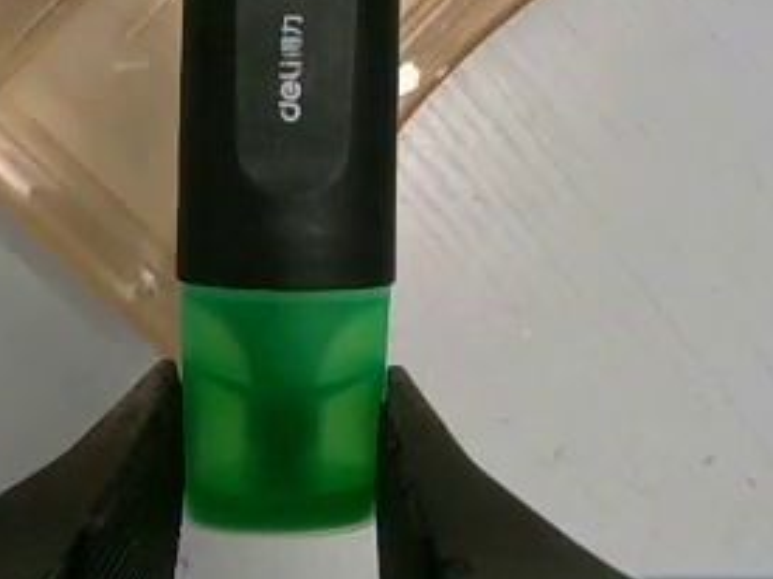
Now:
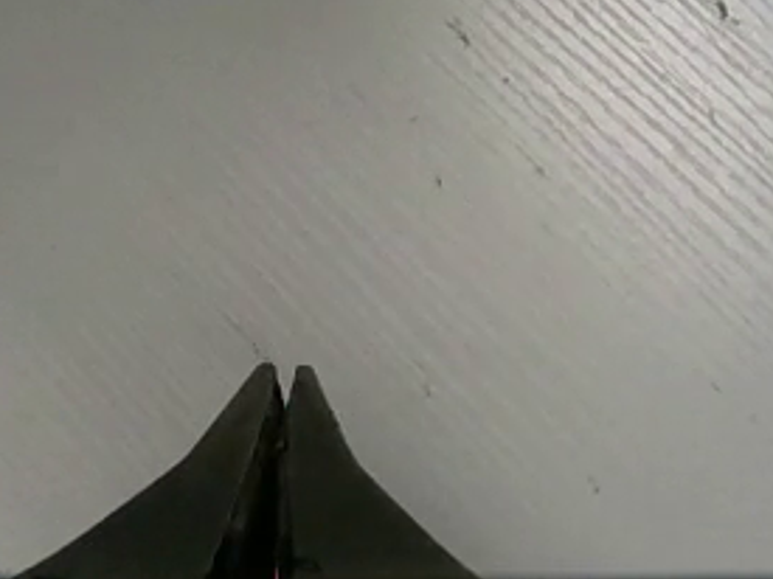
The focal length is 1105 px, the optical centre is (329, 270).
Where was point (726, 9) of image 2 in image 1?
hidden
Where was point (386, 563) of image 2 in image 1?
on the gripper
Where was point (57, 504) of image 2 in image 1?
out of view
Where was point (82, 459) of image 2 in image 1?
out of view
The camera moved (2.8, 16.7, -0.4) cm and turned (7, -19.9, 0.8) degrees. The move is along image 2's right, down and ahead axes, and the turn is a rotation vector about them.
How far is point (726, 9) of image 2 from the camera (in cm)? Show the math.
Match in image 1: hidden, so can't triangulate
Depth by eye ~ 26.0 cm
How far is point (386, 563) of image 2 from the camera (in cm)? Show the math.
Match in image 1: it moves with the camera, so can't triangulate
Depth by eye ~ 8.4 cm
